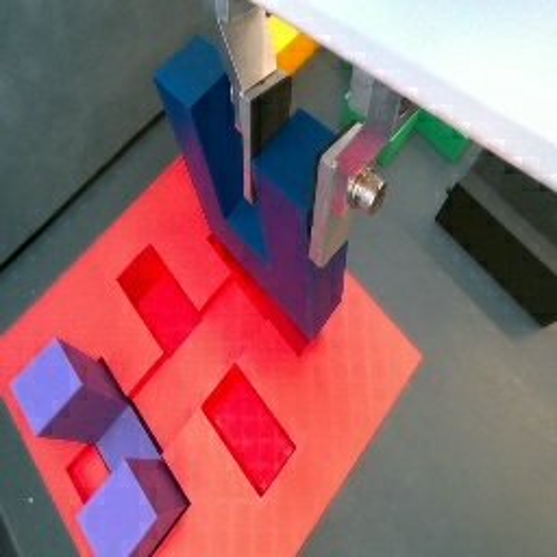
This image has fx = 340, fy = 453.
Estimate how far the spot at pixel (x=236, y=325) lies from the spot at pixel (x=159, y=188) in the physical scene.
I get 11 centimeters.
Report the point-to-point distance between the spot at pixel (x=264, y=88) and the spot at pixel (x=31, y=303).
It's about 30 centimeters.
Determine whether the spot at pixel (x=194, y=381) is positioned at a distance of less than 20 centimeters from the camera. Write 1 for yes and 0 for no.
0
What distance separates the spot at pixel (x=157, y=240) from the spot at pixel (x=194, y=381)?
roughly 9 centimeters
